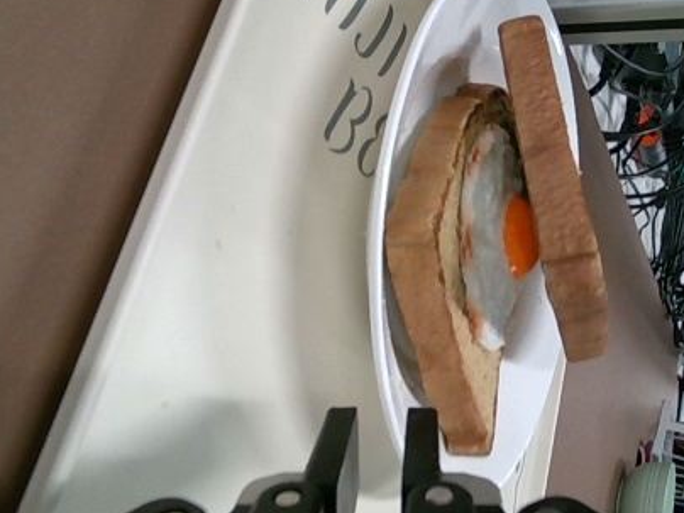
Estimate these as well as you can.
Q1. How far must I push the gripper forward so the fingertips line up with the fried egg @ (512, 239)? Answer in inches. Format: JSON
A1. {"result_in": 3.9}

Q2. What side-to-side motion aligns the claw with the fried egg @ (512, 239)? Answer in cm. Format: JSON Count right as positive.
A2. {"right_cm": 4.5}

